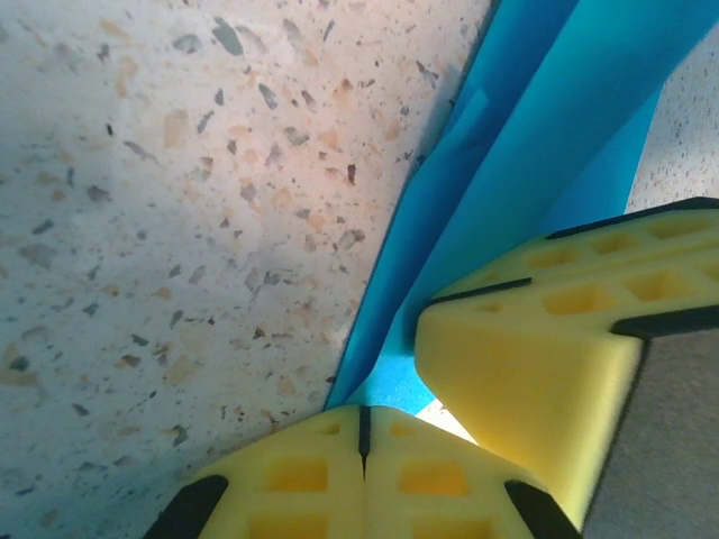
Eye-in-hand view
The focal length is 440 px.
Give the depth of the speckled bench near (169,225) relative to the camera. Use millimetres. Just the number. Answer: 62
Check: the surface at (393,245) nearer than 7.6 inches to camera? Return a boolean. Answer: true
